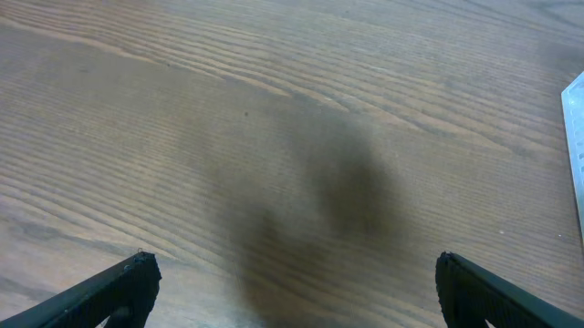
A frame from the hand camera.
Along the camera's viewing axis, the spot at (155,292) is 0.10 metres out.
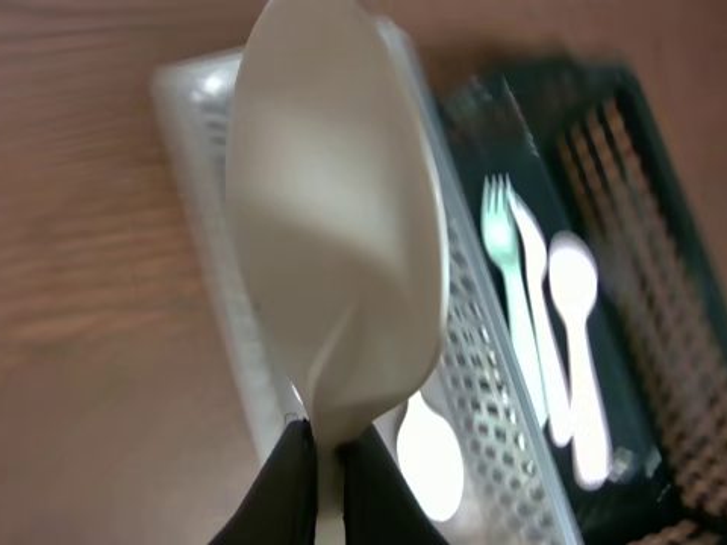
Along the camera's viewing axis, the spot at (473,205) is 0.34 metres out.
